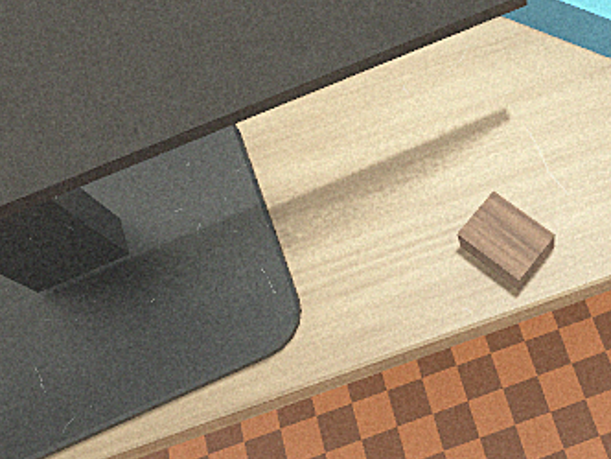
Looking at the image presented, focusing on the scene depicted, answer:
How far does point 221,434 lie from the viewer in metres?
1.402

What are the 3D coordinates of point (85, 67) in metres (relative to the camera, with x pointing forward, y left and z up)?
(0.343, 0.084, 0.065)

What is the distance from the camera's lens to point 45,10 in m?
0.311

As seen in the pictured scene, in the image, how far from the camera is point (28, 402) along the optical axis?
499 mm

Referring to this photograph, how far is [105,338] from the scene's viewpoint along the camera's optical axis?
50.1cm

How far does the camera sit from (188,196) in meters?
0.521

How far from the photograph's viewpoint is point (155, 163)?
535 mm

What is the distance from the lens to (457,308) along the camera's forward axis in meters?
0.462

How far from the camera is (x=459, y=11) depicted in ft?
1.252

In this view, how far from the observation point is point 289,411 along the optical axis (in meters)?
1.384

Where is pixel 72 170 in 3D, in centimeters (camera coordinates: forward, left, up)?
(40.4, 10.3, 2.8)
